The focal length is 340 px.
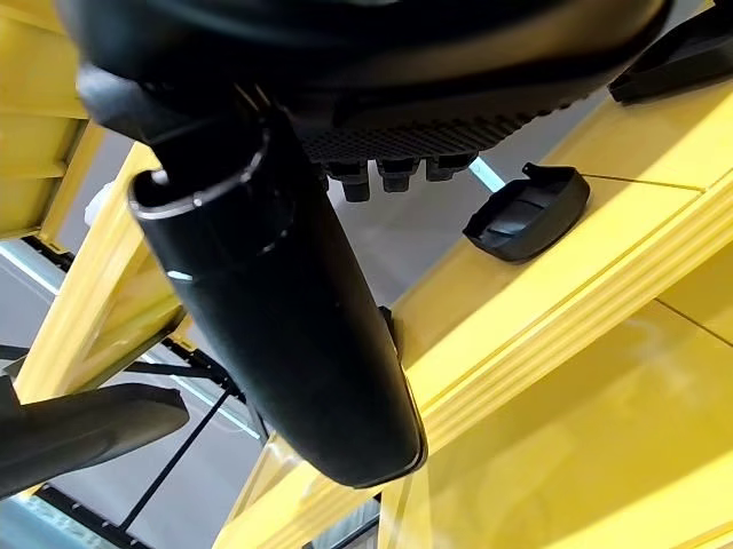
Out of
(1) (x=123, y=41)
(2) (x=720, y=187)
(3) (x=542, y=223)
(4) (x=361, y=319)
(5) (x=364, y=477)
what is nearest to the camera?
(1) (x=123, y=41)

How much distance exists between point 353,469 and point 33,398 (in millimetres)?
560

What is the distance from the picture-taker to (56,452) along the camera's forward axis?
0.288m

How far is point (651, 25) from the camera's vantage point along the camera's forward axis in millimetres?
47

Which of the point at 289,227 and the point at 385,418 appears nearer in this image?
the point at 289,227

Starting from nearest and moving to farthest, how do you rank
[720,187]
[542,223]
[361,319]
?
1. [361,319]
2. [720,187]
3. [542,223]

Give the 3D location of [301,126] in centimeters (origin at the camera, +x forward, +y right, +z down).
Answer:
(6.2, -1.1, -2.8)

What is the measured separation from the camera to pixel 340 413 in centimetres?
7.0

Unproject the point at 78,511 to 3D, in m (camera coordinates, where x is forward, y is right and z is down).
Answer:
(0.568, -0.475, 0.378)

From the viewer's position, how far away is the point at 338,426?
0.235 ft

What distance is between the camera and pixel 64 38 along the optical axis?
1.850ft

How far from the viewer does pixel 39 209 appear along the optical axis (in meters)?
0.762

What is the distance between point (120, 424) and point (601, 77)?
16.67 inches

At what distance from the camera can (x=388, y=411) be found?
0.252 ft

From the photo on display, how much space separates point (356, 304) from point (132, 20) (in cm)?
5.0

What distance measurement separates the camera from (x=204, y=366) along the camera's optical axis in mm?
923

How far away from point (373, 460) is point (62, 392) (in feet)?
1.763

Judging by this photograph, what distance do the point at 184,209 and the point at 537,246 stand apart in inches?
15.90

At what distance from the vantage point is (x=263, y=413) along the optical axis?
0.072 m

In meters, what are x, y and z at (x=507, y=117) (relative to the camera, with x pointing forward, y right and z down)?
(0.061, 0.025, -0.029)

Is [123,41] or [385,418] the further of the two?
[385,418]

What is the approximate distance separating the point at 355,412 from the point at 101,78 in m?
0.069

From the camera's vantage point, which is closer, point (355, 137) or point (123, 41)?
point (123, 41)
